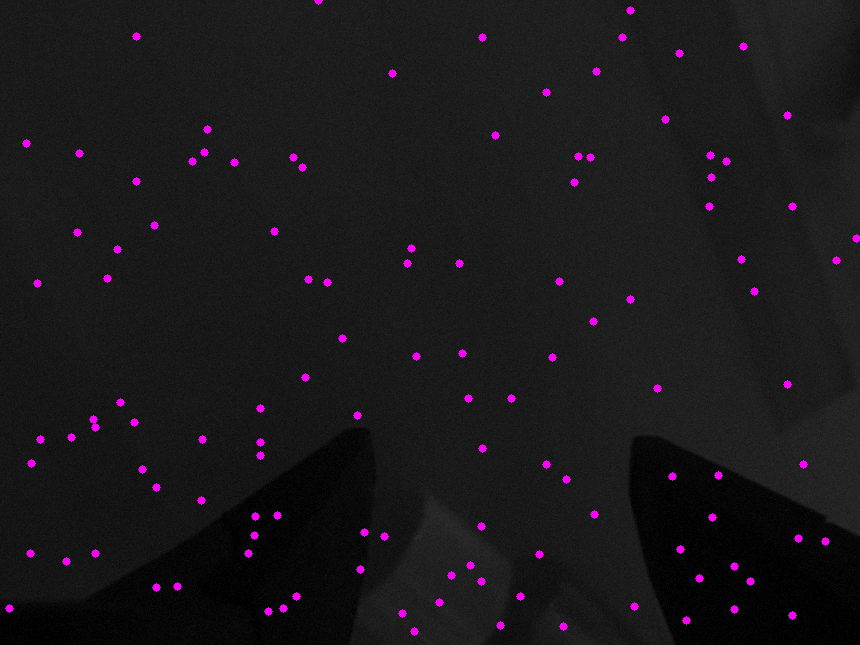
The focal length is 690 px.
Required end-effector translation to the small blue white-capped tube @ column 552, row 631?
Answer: right 0.3 inches; down 1.2 inches; back 0.2 inches
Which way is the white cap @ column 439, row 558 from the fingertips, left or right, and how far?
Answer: left 0.4 inches
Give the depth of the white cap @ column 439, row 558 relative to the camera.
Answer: roughly 4.5 inches
